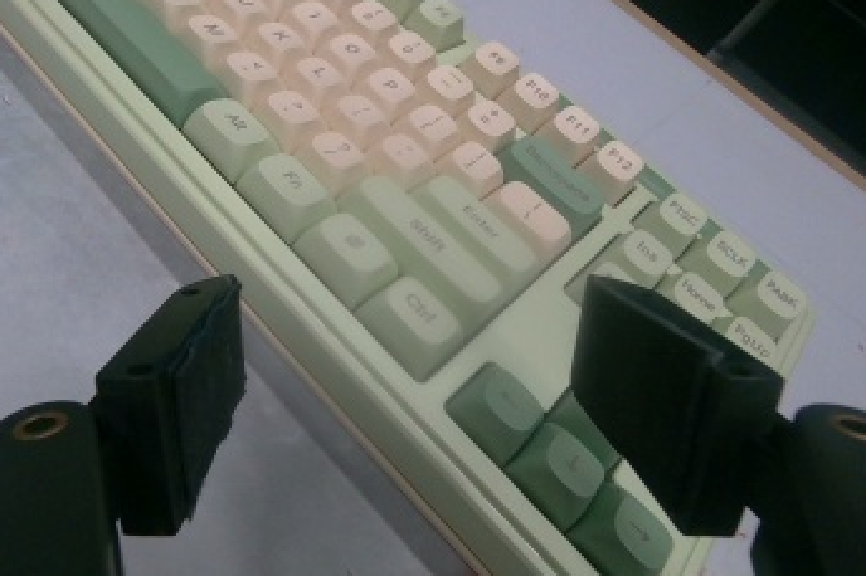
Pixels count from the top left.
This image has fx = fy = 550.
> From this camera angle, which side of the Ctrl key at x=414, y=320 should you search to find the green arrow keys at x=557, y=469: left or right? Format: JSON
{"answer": "right"}
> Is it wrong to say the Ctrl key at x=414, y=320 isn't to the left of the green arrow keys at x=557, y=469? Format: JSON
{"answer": "yes"}
